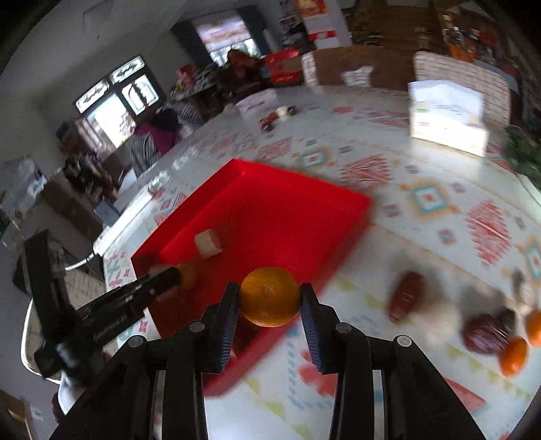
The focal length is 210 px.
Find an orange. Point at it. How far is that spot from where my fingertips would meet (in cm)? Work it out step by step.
Where the fingertips would meet: at (269, 290), depth ≈ 12.9 cm
Orange: at (269, 295), depth ≈ 10.4 cm
Forward = object depth − fingertip depth = 10.4 − 12.9 = -2.5 cm
Right of the fingertips ≈ 0.0 cm
Down from the fingertips ≈ -0.5 cm
Distance = √(forward² + right² + down²) = √((-2.5)² + 0.0² + (-0.5)²) = 2.5 cm
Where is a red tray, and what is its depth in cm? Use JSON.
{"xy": [337, 203], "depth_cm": 21.8}
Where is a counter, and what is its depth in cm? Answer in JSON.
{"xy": [405, 237], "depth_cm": 17.6}
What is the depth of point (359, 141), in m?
0.298
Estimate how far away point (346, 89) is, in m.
0.492
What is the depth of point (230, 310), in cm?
9.2
